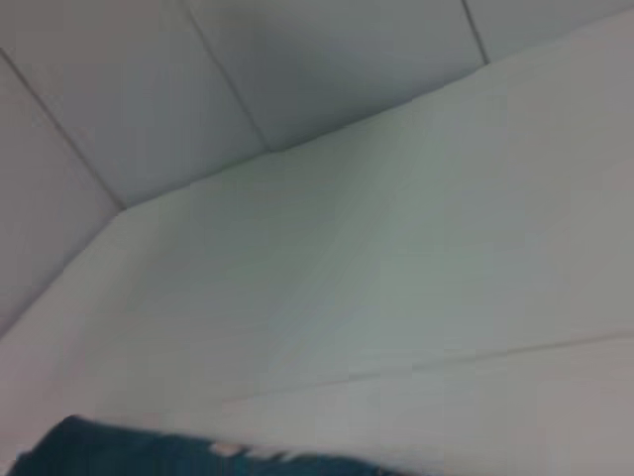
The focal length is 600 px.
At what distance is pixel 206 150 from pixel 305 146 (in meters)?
0.202

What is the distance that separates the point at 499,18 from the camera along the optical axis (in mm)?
799

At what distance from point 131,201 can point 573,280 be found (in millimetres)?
984

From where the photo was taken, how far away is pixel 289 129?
0.992 meters

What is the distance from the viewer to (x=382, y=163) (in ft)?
2.503

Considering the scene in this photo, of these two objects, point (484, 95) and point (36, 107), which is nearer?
point (484, 95)

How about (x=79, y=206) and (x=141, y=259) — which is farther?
(x=79, y=206)

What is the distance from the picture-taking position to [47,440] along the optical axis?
0.597 m

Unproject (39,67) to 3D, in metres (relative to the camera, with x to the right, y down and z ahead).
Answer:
(-0.496, -0.302, 1.060)

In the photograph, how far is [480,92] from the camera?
0.792m

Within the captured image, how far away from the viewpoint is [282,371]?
0.500m

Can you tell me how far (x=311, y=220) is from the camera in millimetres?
724

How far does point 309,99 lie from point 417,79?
17.3 centimetres

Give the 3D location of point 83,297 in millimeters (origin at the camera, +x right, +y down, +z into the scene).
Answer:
(-367, 86, 929)

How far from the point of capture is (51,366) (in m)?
0.774

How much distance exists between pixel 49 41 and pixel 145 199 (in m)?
0.332

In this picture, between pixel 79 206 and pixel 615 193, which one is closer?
pixel 615 193
